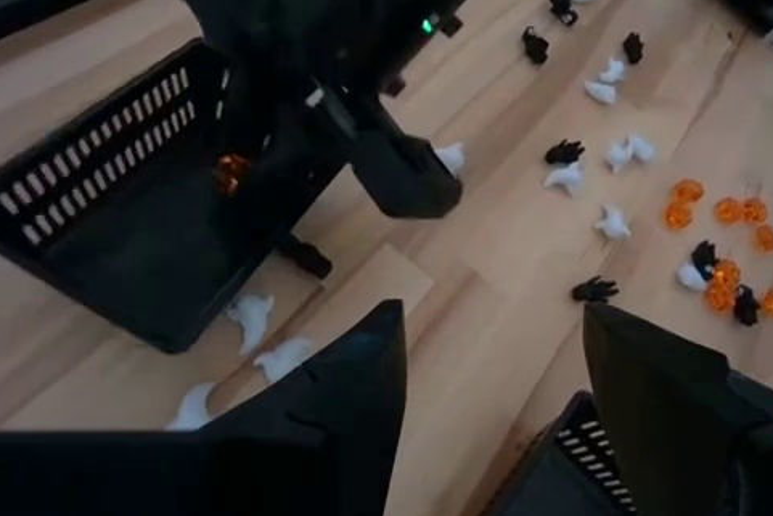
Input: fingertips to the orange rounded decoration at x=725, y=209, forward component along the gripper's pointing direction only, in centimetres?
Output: Looks like 35 centimetres.
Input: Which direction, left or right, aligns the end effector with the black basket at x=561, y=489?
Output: Right, as far as I can tell.
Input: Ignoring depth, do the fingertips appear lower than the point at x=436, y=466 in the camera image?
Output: No.
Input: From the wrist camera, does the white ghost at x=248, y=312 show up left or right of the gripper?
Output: For the white ghost at x=248, y=312, it's left.
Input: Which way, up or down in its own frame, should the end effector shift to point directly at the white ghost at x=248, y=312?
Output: To aim directly at the white ghost at x=248, y=312, the end effector must shift, in its own frame, down.
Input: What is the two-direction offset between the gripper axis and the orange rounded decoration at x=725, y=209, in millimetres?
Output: The in-plane displacement from the gripper axis to the orange rounded decoration at x=725, y=209 amounts to 228 millimetres right and 78 millimetres down.
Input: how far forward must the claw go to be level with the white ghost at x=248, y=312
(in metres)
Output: 0.16 metres from the fingertips.
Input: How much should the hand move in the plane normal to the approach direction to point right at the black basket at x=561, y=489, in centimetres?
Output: To center the black basket at x=561, y=489 on the tool axis, the gripper moves 5 centimetres right and 20 centimetres down.
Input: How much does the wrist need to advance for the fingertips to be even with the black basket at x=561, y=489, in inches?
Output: About 6 inches.
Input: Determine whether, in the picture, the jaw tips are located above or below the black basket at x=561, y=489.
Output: In the picture, the jaw tips are above the black basket at x=561, y=489.
